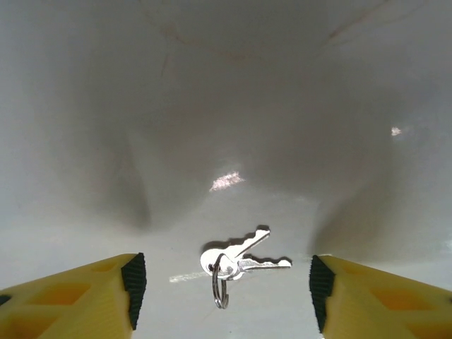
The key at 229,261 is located 10 mm from the end effector's fingertips.
